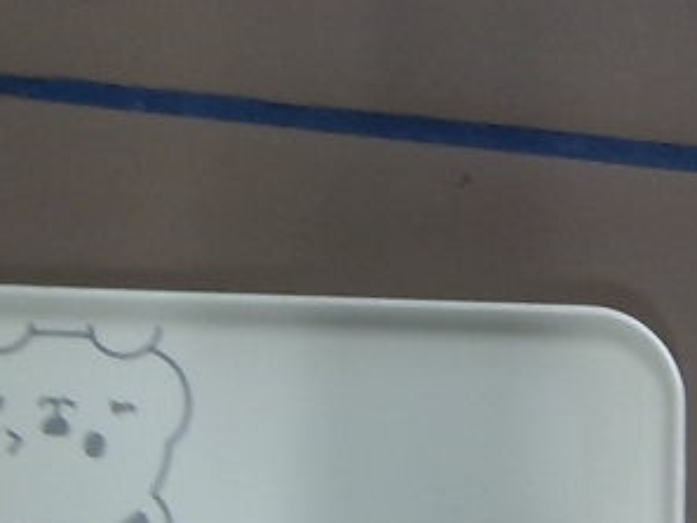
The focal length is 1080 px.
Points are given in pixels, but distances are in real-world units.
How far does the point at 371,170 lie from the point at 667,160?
111 mm

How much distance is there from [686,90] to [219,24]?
181mm

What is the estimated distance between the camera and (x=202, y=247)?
1.397 ft

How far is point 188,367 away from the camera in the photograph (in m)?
0.425

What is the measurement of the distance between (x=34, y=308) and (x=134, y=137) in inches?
2.95

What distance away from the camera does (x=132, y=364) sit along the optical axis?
16.90 inches

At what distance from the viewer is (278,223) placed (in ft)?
1.378

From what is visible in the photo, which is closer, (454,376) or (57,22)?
(454,376)

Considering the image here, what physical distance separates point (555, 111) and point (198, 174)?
0.139 meters

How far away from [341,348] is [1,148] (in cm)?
15.6

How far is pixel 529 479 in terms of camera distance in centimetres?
39.6

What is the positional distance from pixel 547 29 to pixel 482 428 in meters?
0.151

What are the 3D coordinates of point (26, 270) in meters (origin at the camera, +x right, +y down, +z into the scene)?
(-0.122, 0.003, 0.440)

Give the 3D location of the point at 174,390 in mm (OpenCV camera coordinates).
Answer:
(-64, 48, 426)

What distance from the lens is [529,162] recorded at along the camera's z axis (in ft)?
1.313

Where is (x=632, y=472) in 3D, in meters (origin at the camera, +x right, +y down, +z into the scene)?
(0.102, 0.076, 0.387)

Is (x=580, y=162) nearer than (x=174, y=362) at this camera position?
Yes

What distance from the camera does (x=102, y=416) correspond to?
431 millimetres

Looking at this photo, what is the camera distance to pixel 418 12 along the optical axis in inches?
16.14

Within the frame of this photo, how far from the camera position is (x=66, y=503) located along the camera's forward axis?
433 mm

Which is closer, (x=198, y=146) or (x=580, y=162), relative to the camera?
(x=580, y=162)
